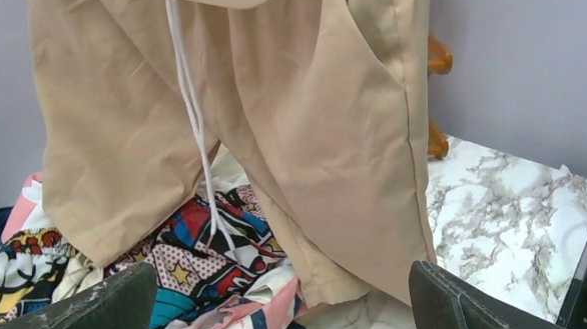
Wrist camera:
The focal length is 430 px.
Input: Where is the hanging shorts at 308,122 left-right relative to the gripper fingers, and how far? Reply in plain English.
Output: The off-center distance of the hanging shorts at 308,122 from the gripper centerline is 1.0cm right.
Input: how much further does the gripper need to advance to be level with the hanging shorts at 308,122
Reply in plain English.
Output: The axial distance from the jaws to the hanging shorts at 308,122 is 17.8cm.
